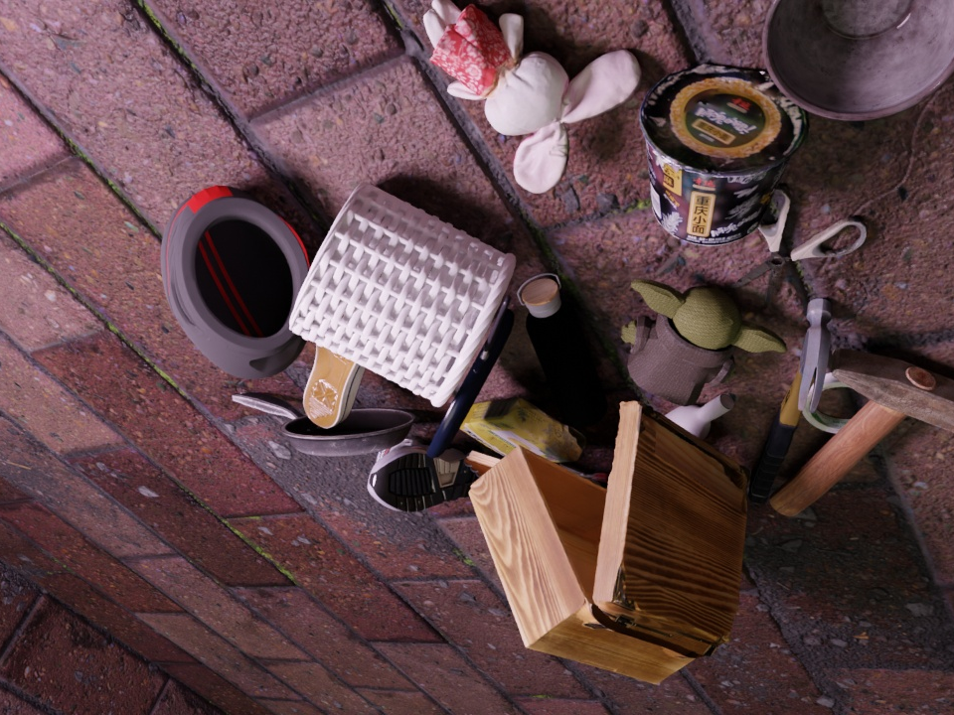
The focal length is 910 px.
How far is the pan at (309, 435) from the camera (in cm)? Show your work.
Edge pixels: (231, 398), (414, 421)
Real span across the view ~ 26.9 cm
Apparent span = sqrt((414 - 231)**2 + (421 - 398)**2) = 184 px
Distance from the camera = focal length * real span / apparent span = 910 * 26.9 / 184 = 133.0 cm
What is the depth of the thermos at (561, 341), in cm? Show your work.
Edge pixels: (535, 275), (591, 426)
Real span across the view ~ 19.4 cm
Apparent span = sqrt((591 - 535)**2 + (426 - 275)**2) = 161 px
Distance from the camera = focal length * real span / apparent span = 910 * 19.4 / 161 = 109.7 cm
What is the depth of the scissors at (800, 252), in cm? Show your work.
Edge pixels: (782, 188), (739, 288)
Real span across the view ~ 11.0 cm
Apparent span = sqrt((782 - 739)**2 + (288 - 188)**2) = 109 px
Distance from the camera = focal length * real span / apparent span = 910 * 11.0 / 109 = 91.8 cm
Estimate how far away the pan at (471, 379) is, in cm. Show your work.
Edge pixels: (511, 310), (434, 457)
Real span across the view ~ 18.4 cm
Apparent span = sqrt((511 - 434)**2 + (457 - 310)**2) = 166 px
Distance from the camera = focal length * real span / apparent span = 910 * 18.4 / 166 = 100.9 cm
